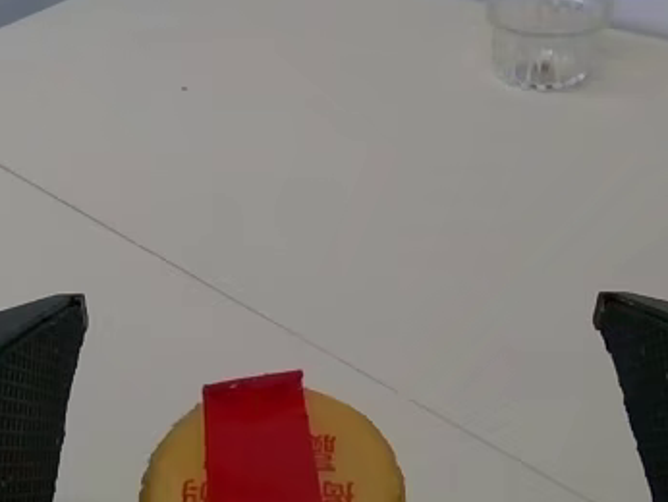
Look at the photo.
How far does the surface at (398, 385) sit from the surface at (26, 244)? I need it in inches. Answer in a sentence. Answer: That's roughly 8.8 inches.
What distance is the surface at (398, 385) from the camera at? I need it in inches. Tell me briefly. Answer: 13.1 inches, roughly.
Which is nearer in depth, the surface at (298, 406) or the surface at (26, 244)? Answer in a sentence. Answer: It's the surface at (298, 406).
